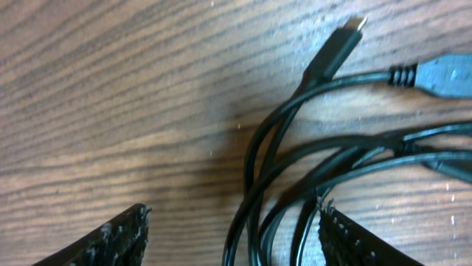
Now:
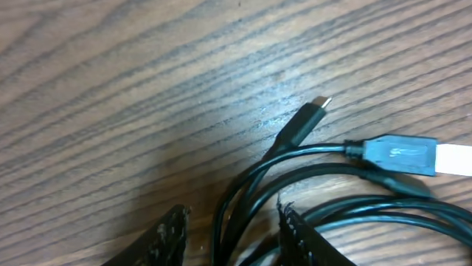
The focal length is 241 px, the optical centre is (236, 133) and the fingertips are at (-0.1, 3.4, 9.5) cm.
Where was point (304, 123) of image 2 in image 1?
[337, 51]
